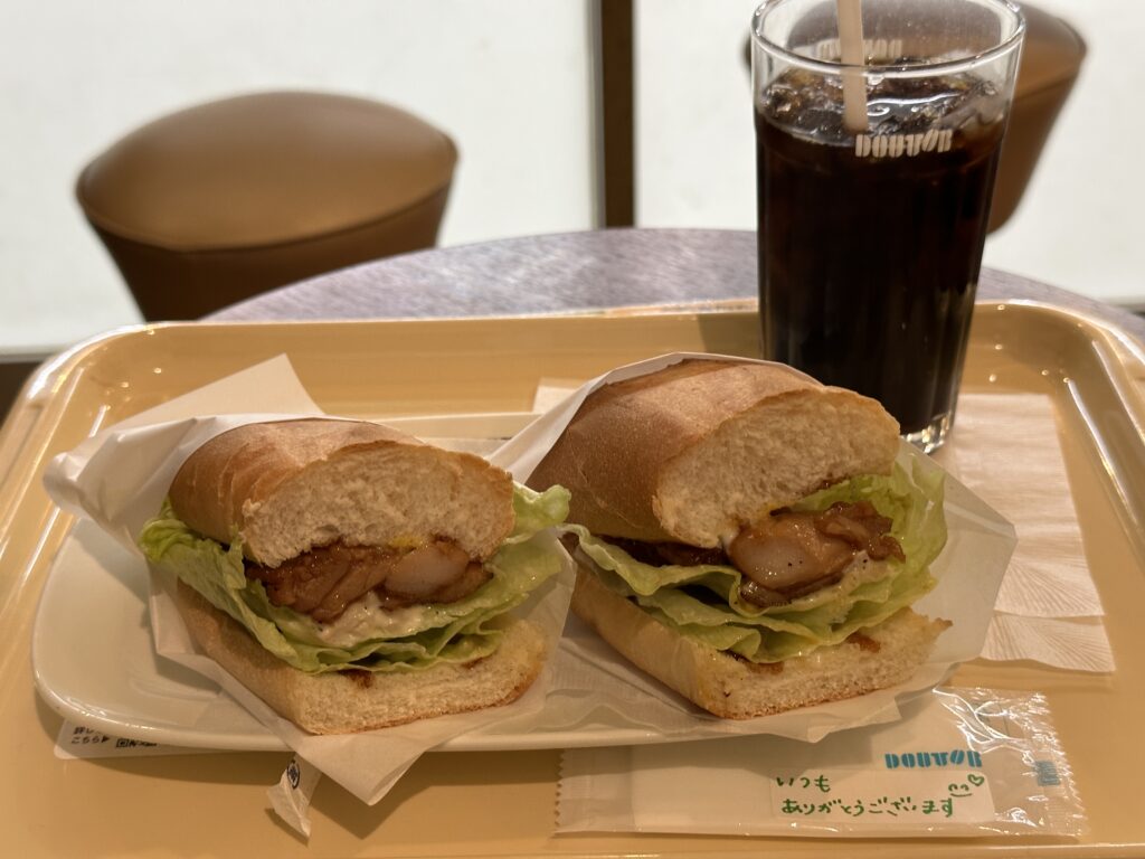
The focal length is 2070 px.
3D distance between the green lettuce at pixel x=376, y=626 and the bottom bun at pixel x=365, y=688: 0.017 m.
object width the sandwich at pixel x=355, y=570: 0.083 m.
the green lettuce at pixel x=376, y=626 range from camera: 0.549 m.
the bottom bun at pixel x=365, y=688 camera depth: 0.542 m.
